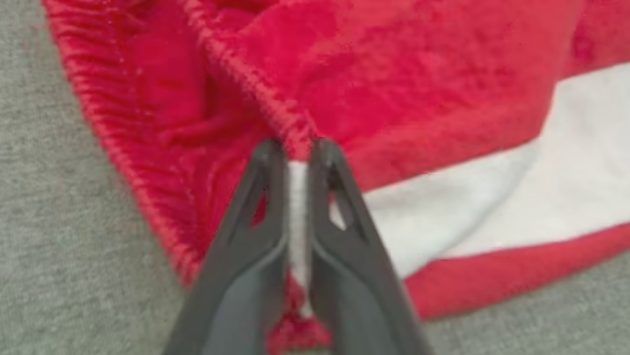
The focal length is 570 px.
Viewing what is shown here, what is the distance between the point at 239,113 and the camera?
0.115 meters

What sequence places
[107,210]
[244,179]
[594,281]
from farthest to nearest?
[594,281] > [107,210] > [244,179]

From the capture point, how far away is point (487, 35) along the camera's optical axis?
123mm

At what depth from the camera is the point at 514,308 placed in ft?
0.407

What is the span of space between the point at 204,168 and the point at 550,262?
0.077 meters

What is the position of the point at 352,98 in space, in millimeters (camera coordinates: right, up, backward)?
(8, 17, -119)

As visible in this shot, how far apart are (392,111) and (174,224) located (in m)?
0.051

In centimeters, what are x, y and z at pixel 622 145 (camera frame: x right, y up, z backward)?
(7.4, 0.8, -14.0)

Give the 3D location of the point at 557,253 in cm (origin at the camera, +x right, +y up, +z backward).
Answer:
(5.3, -1.6, -12.9)

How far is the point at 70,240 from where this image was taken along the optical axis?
4.22 inches

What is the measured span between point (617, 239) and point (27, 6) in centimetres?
14.8

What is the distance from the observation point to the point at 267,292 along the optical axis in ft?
0.248

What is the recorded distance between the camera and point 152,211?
10.3 cm

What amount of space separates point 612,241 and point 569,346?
28 mm

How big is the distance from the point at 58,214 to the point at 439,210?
76mm

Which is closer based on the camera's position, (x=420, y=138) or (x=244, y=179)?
(x=244, y=179)

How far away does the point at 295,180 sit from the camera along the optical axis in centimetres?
9.5

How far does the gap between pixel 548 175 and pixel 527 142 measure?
0.013 metres

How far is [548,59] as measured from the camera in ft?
0.411

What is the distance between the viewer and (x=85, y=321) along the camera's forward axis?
10.3 cm

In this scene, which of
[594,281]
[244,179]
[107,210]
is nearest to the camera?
[244,179]

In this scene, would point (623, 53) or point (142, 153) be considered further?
point (623, 53)

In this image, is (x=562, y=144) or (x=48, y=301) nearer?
(x=48, y=301)
